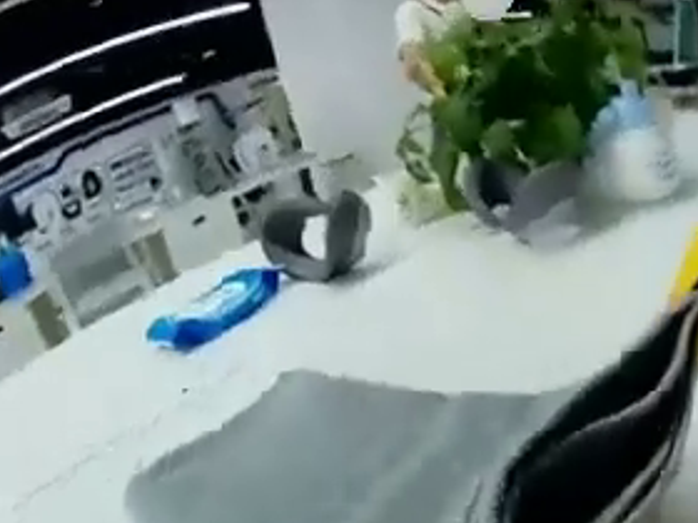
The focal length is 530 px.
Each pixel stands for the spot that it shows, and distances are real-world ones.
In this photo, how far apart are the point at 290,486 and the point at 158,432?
0.206 meters

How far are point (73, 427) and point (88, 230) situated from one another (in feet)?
7.907

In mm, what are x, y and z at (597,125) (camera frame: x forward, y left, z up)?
(587, -293, 179)

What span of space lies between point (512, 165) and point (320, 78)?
319.5 centimetres

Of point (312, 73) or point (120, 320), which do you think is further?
point (312, 73)

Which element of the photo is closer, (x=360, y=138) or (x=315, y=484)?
(x=315, y=484)

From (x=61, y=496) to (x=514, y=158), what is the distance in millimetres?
623

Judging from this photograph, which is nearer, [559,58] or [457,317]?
[457,317]

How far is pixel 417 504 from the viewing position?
23.2cm

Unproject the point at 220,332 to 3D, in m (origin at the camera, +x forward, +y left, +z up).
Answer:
(0.617, 0.156, -0.079)

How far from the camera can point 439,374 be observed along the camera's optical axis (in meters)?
0.364

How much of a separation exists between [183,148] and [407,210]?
3.078 m

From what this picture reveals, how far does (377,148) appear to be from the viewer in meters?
3.365

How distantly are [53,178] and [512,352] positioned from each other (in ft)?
20.555

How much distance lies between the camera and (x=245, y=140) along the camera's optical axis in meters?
3.687

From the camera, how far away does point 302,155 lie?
3619 millimetres

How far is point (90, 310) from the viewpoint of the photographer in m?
2.527

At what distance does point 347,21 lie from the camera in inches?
125.36

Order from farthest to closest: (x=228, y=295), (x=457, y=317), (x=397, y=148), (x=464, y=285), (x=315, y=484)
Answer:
(x=397, y=148) > (x=228, y=295) > (x=464, y=285) > (x=457, y=317) > (x=315, y=484)

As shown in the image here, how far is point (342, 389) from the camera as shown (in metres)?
0.355

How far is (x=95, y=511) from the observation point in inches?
13.31

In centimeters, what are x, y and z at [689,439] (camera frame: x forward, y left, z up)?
(21.4, -17.0, -8.7)

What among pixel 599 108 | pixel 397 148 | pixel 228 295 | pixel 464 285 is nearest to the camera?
pixel 464 285
